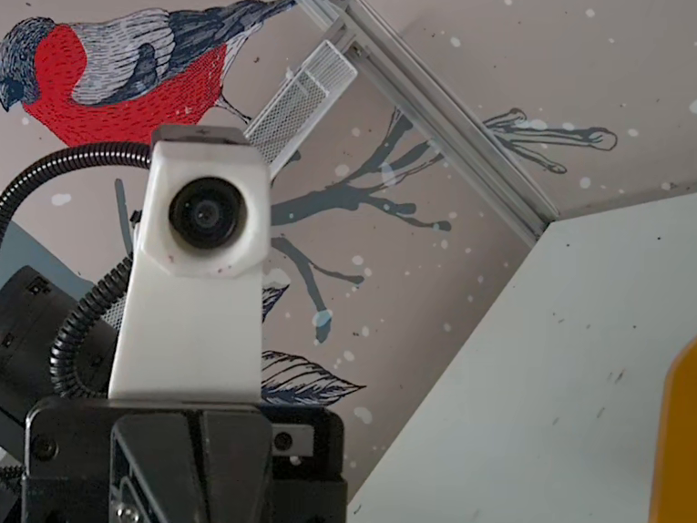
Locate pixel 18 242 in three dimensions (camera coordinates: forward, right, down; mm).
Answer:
(671, -394, -24)

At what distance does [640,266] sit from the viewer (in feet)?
2.32

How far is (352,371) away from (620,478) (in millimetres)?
373

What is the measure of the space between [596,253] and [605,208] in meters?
0.13

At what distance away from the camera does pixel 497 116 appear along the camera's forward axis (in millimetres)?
877

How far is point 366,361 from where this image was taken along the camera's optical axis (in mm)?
854

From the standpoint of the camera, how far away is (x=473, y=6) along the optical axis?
777 mm

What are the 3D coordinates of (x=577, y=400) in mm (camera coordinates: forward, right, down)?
(622, 191, 120)

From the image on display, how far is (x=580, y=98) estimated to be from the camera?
787 millimetres

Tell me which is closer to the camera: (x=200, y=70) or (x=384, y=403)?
(x=200, y=70)

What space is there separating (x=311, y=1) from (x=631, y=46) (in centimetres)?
35.7

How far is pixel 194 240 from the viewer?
17.0 cm

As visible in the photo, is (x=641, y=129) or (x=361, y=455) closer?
(x=641, y=129)

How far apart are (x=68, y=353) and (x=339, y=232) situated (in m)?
0.64

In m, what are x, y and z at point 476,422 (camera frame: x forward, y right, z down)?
(0.696, 0.123, 0.161)

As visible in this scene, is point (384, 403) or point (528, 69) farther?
point (384, 403)

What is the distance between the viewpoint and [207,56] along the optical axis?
0.79 metres

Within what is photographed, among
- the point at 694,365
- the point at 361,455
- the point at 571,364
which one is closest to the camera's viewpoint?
the point at 694,365

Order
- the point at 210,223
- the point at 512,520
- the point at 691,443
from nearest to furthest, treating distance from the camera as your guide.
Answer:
the point at 210,223 → the point at 691,443 → the point at 512,520

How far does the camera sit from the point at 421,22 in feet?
2.73

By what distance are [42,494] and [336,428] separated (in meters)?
0.10

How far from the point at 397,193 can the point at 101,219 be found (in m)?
0.40

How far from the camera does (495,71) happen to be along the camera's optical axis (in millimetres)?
824
